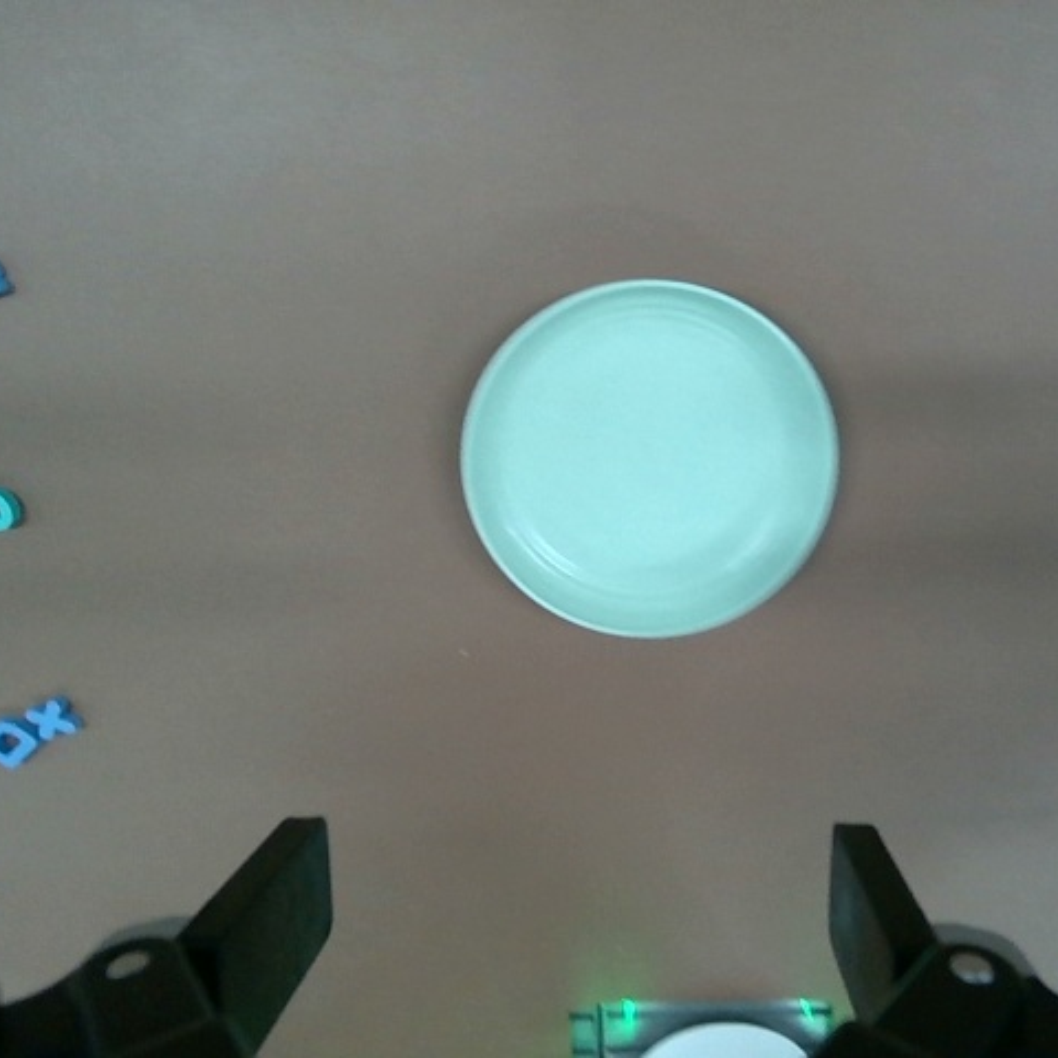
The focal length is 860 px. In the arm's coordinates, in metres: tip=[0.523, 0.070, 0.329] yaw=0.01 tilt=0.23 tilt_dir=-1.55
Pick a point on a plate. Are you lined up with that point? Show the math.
Plate: pixel (651, 450)
Where the gripper would land: (616, 442)
Offset right in the image: about 0.019 m
Offset up in the image: about -0.005 m
Image right, in the arm's axes = (cos(yaw), sin(yaw)) = (cos(0.01), sin(0.01)) = (1.000, 0.010)
Image up, in the arm's axes = (-sin(yaw), cos(yaw)) = (-0.010, 1.000)
Move = offset right * image right + offset up * image up = 0.019 * (1.000, 0.010) + (-0.005) * (-0.010, 1.000) = (0.019, -0.005) m
Goal = tip + move = (0.523, 0.070) + (0.019, -0.005) = (0.542, 0.065) m
Distance to move = sqrt(0.019^2 + (-0.005)^2) = 0.01965 m
Lined up (within 0.02 m)? 0.01965 < 0.02, so yes
